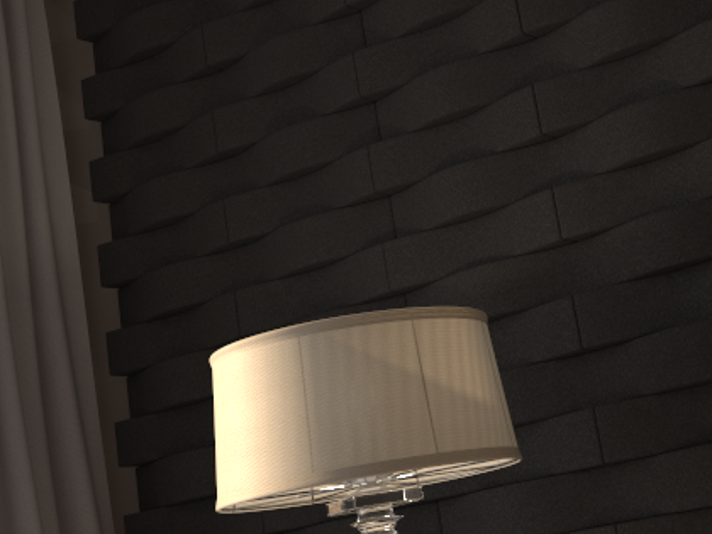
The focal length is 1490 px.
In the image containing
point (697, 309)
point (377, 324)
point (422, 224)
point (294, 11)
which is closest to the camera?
point (377, 324)

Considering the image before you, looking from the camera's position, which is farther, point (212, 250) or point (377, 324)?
point (212, 250)

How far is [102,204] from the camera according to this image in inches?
141

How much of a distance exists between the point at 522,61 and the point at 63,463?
1.34m

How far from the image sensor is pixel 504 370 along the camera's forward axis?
9.10ft

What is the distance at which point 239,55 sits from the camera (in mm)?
3229

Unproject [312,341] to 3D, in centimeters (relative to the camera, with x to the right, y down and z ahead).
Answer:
(-6, 10, 214)

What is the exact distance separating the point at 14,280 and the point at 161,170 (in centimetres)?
39

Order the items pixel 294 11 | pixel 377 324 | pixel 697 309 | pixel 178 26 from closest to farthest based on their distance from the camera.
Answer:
pixel 377 324 < pixel 697 309 < pixel 294 11 < pixel 178 26

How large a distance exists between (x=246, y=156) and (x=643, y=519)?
1.19m

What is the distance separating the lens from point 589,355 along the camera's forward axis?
2.67m

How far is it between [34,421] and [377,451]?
54.3 inches

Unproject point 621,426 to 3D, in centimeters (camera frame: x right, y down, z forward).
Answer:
(46, 27, 257)

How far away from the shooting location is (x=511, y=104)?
9.06 feet

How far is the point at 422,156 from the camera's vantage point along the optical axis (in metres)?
2.91

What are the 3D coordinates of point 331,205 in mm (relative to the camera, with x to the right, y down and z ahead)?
(-49, -125, 3052)

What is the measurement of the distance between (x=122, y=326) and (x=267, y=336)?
1.33 meters

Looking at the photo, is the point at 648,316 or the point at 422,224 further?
the point at 422,224

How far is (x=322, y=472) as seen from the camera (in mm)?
2098

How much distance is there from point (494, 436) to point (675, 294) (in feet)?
1.78

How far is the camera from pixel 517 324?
9.03 ft

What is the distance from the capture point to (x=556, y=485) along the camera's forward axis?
2662 millimetres
